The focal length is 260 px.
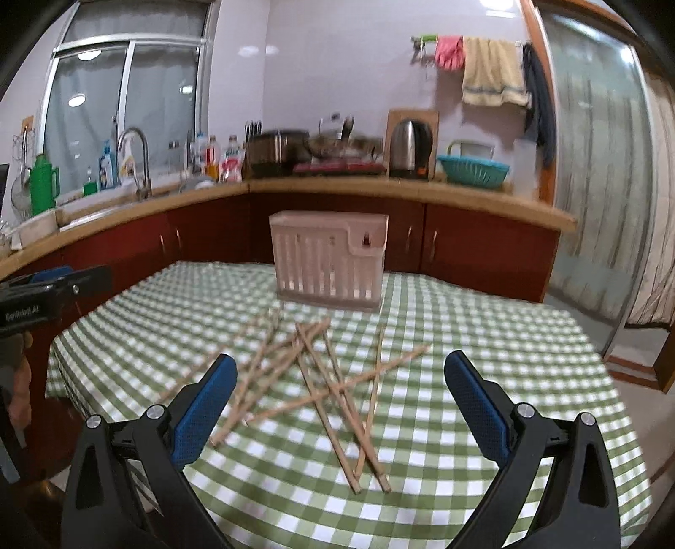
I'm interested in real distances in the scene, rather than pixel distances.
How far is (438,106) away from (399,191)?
714mm

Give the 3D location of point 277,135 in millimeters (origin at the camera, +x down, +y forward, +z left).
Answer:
(-659, 985, 274)

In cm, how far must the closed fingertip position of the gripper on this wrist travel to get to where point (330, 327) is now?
26.0

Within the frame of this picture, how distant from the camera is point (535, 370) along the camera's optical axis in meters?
0.270

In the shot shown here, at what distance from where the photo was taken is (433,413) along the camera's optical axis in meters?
0.236

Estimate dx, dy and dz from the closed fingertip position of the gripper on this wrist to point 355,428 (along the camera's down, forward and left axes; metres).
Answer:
(0.100, 0.090, -0.013)

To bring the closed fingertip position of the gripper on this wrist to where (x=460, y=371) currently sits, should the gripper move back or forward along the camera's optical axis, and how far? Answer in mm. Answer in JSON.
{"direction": "back", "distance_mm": 32}

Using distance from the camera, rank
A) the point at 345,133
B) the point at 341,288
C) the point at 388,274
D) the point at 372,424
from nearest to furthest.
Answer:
the point at 372,424 < the point at 341,288 < the point at 388,274 < the point at 345,133

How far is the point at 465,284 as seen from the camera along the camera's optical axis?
65.2 cm

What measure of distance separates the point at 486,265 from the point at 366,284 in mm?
399

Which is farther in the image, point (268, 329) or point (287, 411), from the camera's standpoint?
point (268, 329)

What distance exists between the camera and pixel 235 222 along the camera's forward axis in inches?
38.67

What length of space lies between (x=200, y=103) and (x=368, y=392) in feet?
5.935

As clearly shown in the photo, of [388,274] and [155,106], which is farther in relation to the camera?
[155,106]

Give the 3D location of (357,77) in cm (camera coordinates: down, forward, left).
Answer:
(-111.6, 106.1, -9.8)

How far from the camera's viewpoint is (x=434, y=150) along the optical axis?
0.979m

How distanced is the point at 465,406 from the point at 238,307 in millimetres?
418

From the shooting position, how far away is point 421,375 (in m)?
0.289

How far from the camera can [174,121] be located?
1137 mm

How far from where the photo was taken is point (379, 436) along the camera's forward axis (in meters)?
0.216

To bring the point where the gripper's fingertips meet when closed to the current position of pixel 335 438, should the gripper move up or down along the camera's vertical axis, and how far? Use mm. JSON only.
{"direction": "down", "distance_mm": 106}

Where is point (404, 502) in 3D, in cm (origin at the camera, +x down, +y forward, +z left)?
(17.7, 14.9, -5.3)

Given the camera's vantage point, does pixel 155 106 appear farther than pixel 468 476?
Yes

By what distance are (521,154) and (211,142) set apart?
1.430 meters

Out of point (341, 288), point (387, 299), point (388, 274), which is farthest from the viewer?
point (388, 274)

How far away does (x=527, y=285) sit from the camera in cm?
54.7

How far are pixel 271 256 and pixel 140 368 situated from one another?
81.5 cm
